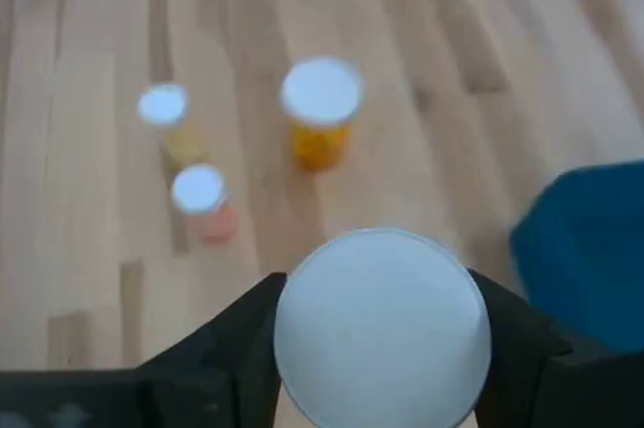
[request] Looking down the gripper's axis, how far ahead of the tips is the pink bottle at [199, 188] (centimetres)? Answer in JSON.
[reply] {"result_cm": 11.0}
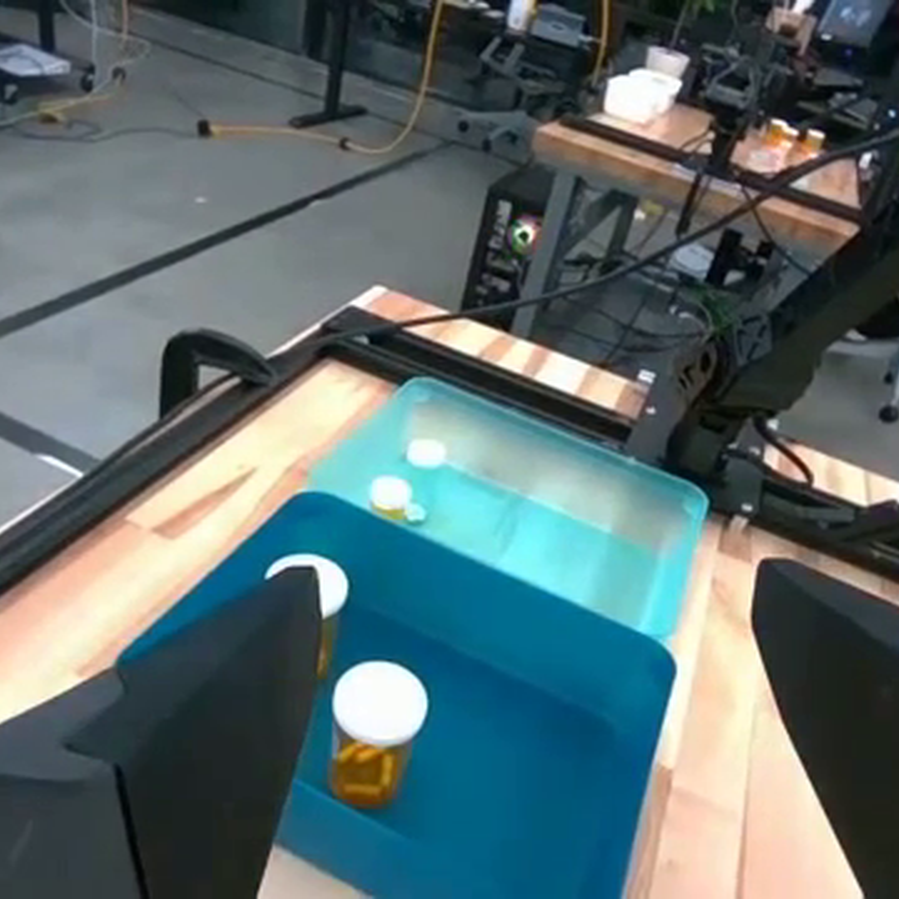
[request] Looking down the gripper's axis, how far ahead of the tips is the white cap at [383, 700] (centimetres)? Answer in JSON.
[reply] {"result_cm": 23.8}
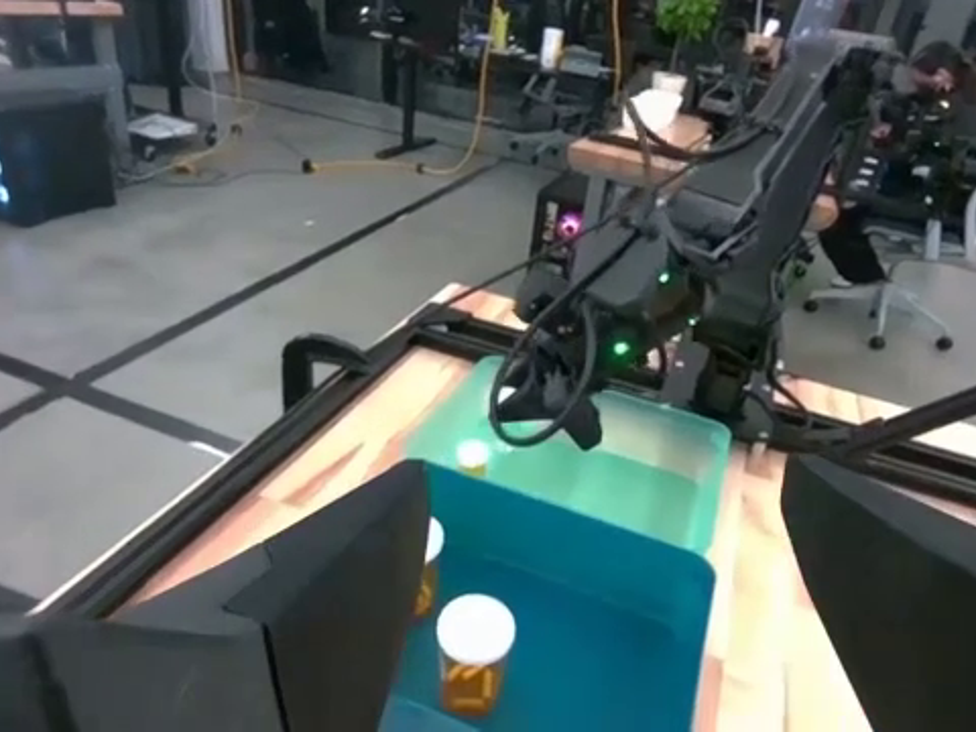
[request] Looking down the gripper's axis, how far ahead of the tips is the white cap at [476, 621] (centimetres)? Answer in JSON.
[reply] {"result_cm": 22.7}
